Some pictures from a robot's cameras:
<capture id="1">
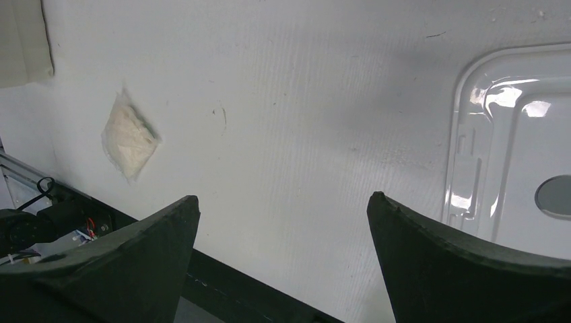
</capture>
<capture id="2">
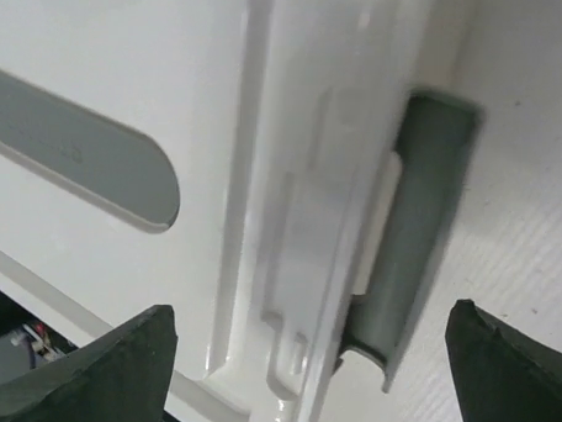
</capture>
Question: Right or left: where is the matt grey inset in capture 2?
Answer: left

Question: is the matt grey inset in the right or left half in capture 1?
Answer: right

